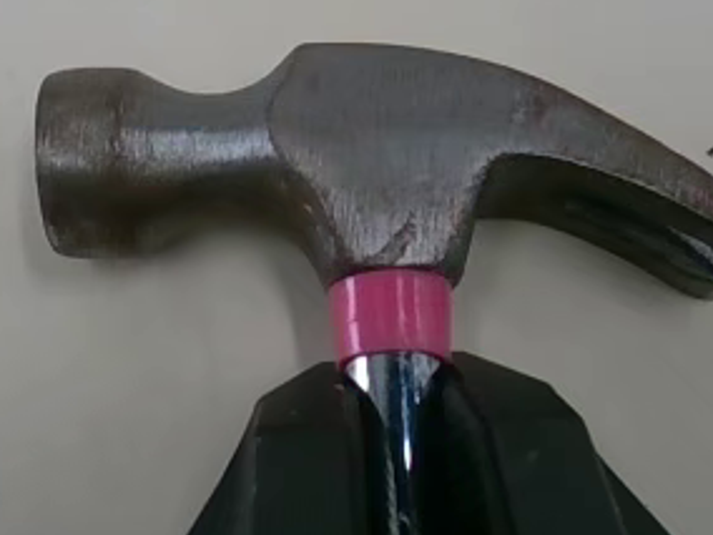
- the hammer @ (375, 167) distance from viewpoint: 0.098 m
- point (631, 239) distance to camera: 0.110 m
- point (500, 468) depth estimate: 0.072 m
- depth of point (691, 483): 0.107 m
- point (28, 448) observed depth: 0.101 m
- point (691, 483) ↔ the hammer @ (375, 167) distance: 0.049 m
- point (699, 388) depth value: 0.111 m
